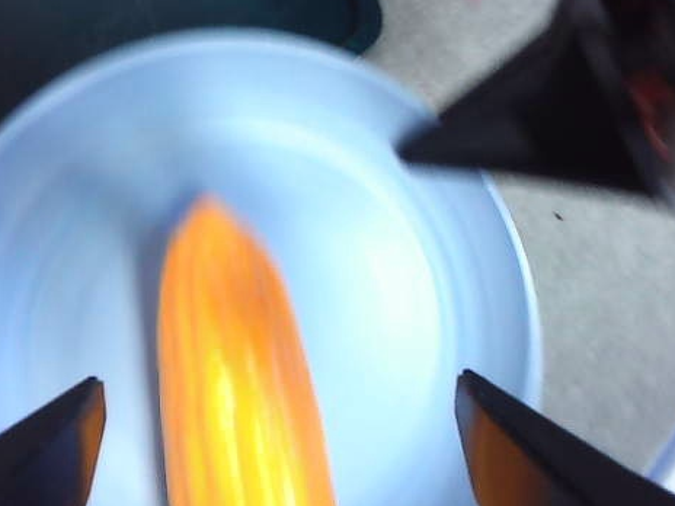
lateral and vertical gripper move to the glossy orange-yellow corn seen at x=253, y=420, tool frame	Left by 0.010 m; down by 0.055 m
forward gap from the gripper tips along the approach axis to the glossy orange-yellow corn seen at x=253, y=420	0.066 m
